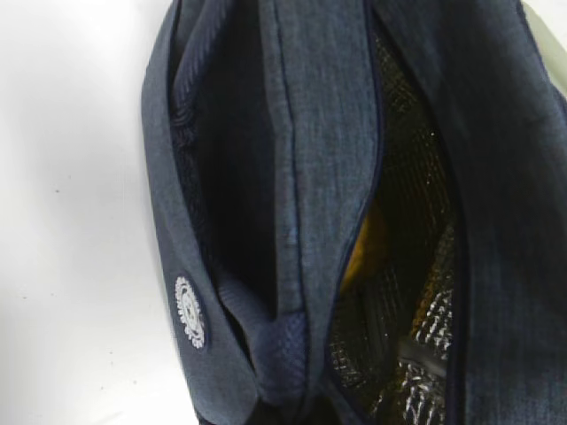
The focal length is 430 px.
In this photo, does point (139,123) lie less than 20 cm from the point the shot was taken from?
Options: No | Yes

No

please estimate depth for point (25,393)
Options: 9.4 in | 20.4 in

9.4 in

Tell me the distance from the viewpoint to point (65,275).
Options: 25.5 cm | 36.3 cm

25.5 cm

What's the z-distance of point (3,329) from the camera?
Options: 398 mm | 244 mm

244 mm

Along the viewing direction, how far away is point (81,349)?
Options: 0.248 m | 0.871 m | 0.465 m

0.248 m

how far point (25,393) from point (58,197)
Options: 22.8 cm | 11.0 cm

11.0 cm

